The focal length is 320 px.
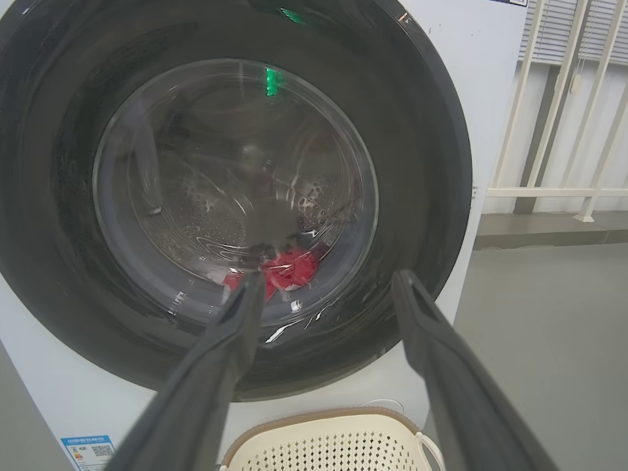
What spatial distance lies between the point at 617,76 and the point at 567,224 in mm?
676

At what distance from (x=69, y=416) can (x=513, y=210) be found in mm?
1931

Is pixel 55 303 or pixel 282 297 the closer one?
pixel 55 303

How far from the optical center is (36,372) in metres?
0.40

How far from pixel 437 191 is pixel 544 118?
1529mm

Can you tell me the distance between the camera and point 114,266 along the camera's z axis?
1.189 feet

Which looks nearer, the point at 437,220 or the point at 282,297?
the point at 437,220

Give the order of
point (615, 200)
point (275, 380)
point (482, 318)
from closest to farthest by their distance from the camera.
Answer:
1. point (275, 380)
2. point (482, 318)
3. point (615, 200)

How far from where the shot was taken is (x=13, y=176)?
11.30 inches

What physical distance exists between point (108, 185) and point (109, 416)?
33.7cm

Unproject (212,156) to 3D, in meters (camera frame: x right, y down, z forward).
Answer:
(-0.120, -0.094, 0.392)

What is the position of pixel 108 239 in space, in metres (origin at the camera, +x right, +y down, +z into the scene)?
(-0.230, 0.006, 0.362)

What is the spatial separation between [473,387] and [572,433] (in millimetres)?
824

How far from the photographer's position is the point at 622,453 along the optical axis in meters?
0.54

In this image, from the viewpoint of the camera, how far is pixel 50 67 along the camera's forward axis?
0.26m

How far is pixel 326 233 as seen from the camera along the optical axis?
44.3 centimetres

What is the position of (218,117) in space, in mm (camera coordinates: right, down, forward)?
(-104, -129, 359)

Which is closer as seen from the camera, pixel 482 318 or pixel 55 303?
pixel 55 303

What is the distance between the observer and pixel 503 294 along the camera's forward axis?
3.514 ft

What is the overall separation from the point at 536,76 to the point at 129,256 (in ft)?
5.75

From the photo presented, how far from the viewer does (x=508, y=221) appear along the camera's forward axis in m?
1.54

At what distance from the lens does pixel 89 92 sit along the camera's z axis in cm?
28.2

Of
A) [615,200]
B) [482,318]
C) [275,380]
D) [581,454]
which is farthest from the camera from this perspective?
[615,200]
